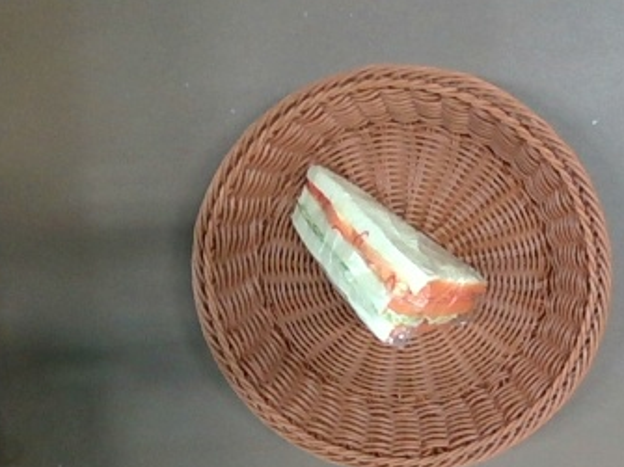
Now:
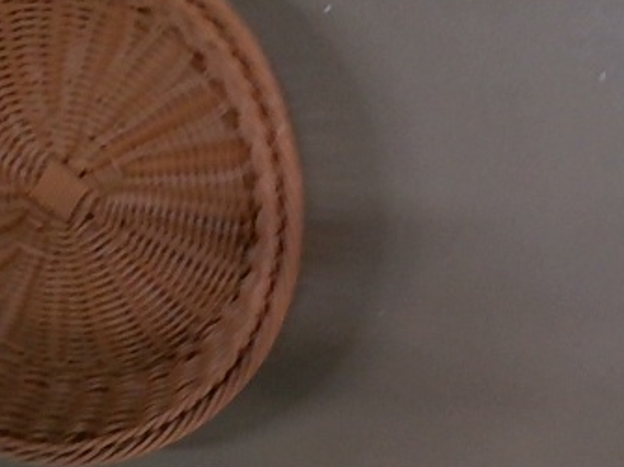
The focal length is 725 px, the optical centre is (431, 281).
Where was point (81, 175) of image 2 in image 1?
hidden
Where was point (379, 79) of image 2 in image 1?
out of view
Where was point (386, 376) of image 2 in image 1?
out of view
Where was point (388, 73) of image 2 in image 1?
out of view
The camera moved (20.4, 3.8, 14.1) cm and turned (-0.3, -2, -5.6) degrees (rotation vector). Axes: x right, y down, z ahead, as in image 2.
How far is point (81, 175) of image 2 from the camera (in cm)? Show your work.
Match in image 1: hidden, so can't triangulate
Depth ≈ 40.0 cm
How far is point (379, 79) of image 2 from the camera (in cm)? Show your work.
Match in image 1: out of view, so can't triangulate
Depth ≈ 38.9 cm
